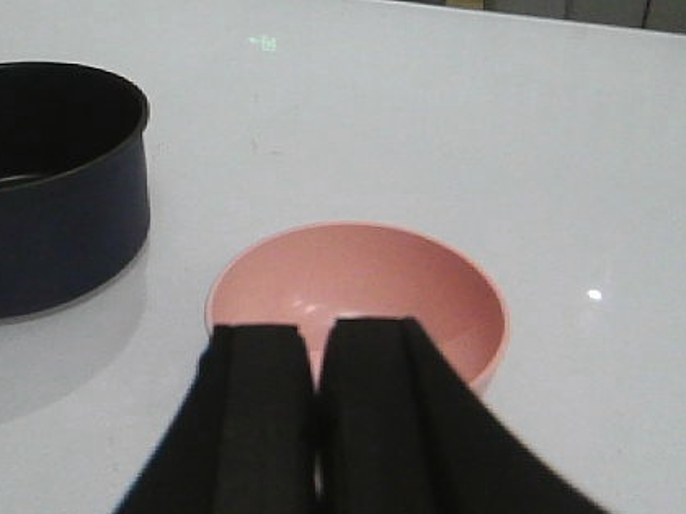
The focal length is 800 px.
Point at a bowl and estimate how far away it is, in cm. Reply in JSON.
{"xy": [307, 278], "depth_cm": 41.2}
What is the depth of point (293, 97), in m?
0.700
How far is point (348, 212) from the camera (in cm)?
53.4
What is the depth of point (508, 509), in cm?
7.3
